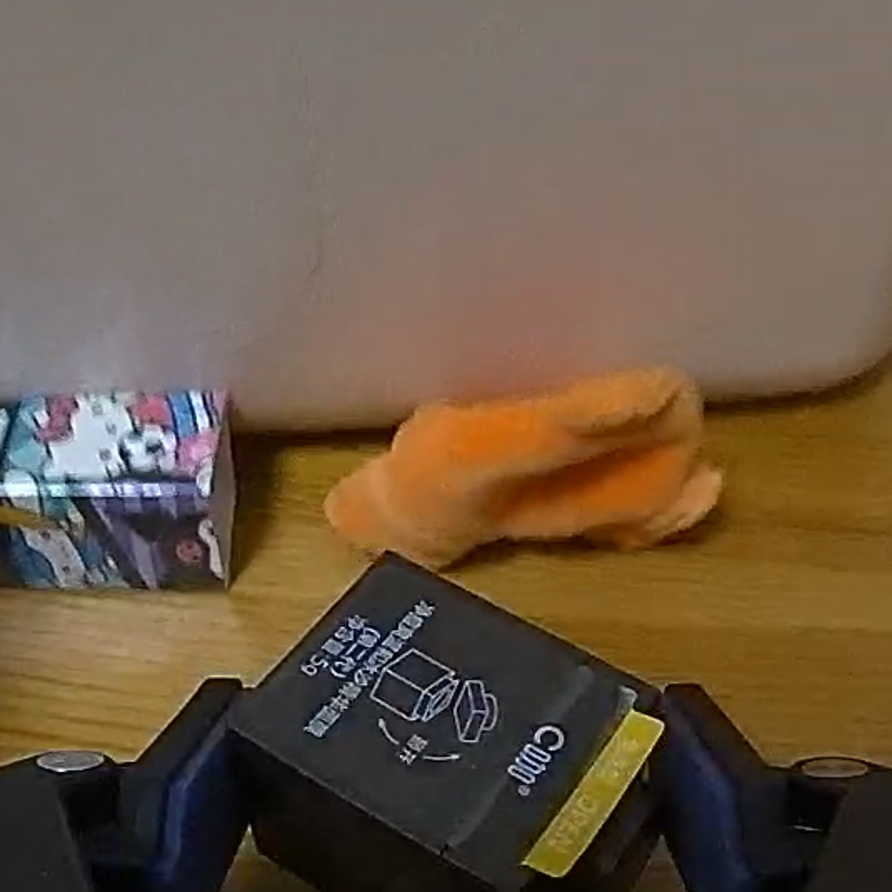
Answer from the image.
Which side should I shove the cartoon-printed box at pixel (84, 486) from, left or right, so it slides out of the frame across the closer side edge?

Right.

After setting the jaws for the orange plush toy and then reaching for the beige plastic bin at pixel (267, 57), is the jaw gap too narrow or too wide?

Too narrow.

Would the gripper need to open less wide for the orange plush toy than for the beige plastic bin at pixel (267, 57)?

Yes.

